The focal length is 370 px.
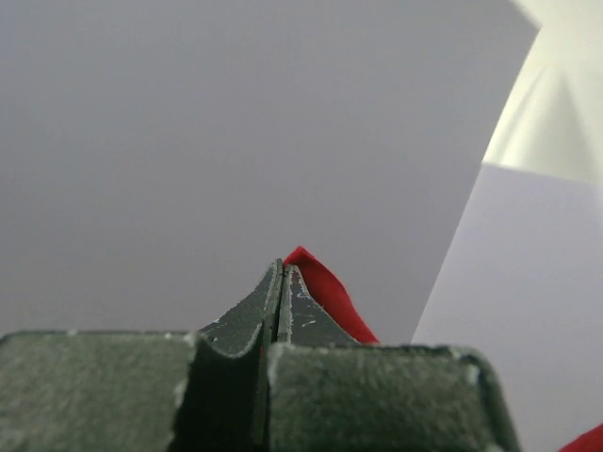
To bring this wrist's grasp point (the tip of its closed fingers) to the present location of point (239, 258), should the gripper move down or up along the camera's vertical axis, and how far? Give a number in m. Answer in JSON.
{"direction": "down", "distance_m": 0.035}

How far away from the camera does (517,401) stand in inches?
30.31

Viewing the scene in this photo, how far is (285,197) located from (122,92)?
29.7 cm

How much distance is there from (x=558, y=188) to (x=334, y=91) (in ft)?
1.831

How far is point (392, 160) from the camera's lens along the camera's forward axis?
0.751 metres

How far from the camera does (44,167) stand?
45.6 cm

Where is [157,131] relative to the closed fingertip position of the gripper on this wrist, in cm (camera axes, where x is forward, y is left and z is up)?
(36.0, 19.1, 15.2)

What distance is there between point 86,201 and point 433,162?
67.7cm

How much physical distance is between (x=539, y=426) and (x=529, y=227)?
1.354ft

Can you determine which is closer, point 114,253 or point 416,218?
point 114,253

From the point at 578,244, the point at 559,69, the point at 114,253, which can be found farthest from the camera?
the point at 559,69

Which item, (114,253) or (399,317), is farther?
(399,317)

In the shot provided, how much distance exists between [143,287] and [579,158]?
0.901 metres

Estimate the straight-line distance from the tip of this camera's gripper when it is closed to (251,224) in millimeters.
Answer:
494

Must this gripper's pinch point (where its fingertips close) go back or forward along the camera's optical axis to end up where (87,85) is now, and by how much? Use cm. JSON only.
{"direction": "forward", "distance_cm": 29.9}

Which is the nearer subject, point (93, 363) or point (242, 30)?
point (93, 363)

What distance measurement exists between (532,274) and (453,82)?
45.1 centimetres

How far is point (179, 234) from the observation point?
576 mm

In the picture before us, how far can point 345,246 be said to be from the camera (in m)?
0.766

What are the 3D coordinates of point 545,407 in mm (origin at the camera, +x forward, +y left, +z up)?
(729, -492, -358)

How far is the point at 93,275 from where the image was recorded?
0.532 meters

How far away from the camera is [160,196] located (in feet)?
1.778

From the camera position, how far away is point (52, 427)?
0.095 feet

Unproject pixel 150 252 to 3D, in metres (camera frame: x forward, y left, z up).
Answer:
(0.563, 0.229, -0.037)

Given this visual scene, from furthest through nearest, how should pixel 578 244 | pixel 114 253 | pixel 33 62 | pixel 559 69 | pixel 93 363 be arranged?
pixel 559 69 > pixel 578 244 > pixel 114 253 > pixel 33 62 > pixel 93 363

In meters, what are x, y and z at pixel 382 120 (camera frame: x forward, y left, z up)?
(0.703, -0.158, 0.207)

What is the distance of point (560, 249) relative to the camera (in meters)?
0.776
